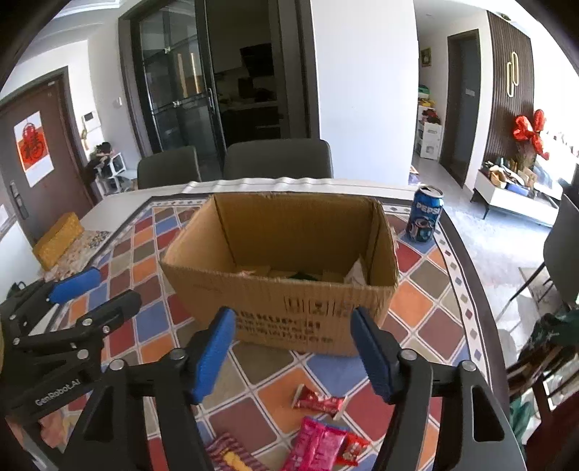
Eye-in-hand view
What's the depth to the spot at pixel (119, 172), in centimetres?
It's about 153.2 centimetres away.
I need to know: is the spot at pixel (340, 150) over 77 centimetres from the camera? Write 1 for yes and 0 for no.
1
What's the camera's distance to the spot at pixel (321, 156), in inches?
That's 25.8 inches.
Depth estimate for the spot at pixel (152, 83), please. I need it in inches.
Close to 45.6 inches.
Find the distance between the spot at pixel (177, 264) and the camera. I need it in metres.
Somewhere near 0.229 metres.
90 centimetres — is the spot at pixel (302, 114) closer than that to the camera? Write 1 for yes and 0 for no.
0
